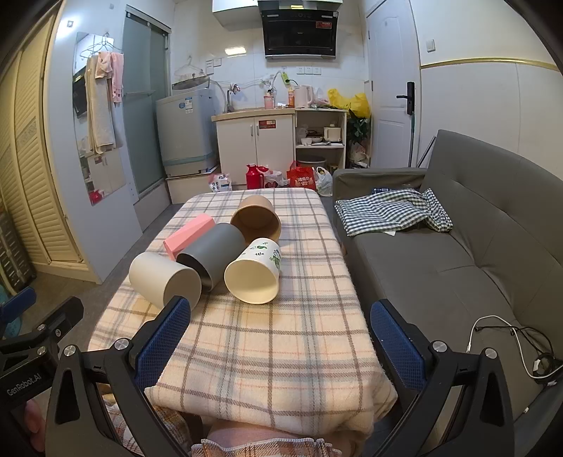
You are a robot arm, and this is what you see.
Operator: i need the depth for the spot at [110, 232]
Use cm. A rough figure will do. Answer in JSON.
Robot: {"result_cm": 111}
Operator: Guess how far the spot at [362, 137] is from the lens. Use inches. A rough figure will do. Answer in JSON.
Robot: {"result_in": 75}
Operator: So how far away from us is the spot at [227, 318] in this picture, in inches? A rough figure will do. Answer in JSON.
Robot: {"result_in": 10}
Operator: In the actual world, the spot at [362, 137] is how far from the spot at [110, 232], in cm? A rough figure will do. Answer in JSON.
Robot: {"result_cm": 231}
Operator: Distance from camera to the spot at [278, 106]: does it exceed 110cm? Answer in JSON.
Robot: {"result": true}
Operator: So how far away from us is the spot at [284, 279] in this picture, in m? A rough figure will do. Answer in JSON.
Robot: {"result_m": 0.32}
